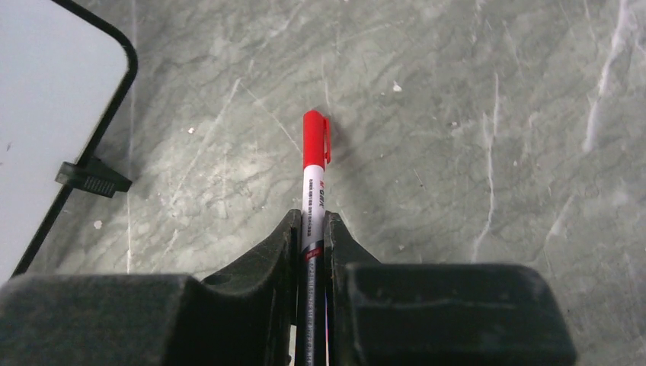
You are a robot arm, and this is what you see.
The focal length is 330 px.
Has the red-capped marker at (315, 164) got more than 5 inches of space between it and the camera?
Yes
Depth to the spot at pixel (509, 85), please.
About 6.7 inches
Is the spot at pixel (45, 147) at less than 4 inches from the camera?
No
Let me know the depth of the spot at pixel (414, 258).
About 6.9 inches
